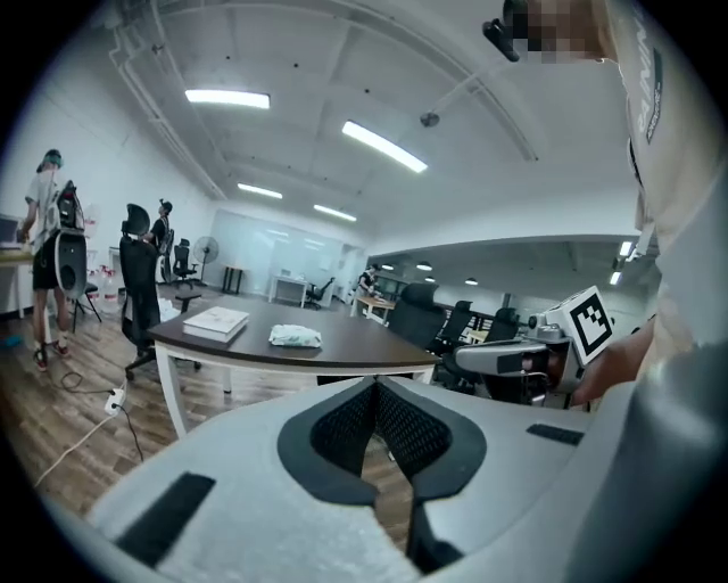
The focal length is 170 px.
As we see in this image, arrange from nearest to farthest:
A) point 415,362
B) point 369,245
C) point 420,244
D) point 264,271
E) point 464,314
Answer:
point 415,362 < point 464,314 < point 420,244 < point 264,271 < point 369,245

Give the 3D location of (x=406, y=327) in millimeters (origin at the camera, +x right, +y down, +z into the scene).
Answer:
(262, 249, 1180)

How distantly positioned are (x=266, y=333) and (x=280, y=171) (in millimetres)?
5142

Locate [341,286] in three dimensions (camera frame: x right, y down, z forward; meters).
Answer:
(-0.961, -0.198, 5.930)

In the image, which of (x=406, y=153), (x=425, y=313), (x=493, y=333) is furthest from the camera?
(x=406, y=153)

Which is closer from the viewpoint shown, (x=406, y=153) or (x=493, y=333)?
(x=493, y=333)

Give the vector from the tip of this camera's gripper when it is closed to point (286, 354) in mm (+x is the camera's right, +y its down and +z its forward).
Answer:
(-280, 152, 402)

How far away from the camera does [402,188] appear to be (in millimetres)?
3932

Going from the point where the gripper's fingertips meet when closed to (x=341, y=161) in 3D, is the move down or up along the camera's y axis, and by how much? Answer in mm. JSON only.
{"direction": "up", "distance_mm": 3075}

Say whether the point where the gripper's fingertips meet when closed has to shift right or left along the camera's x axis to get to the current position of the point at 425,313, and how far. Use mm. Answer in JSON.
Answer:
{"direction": "right", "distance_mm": 366}

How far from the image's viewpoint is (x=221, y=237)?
165.14 inches

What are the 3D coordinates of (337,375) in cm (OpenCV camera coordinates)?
(-11.3, 29.2, 56.3)

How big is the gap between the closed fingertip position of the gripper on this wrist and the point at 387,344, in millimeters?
833

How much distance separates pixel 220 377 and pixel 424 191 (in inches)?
189.94

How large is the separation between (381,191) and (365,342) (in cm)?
461.5

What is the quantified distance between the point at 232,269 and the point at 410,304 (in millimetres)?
5335

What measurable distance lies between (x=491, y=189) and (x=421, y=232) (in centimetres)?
176.6

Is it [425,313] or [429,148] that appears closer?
[425,313]

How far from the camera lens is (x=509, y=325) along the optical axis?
4.578 feet

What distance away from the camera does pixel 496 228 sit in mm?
2113

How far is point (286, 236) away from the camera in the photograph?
5020 millimetres

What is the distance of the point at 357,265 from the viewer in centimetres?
605.0

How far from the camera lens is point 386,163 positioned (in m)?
3.169

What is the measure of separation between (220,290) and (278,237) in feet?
7.696

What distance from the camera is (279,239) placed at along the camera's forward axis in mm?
4946

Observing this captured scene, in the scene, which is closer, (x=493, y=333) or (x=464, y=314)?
(x=493, y=333)

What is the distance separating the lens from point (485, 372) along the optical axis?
165mm
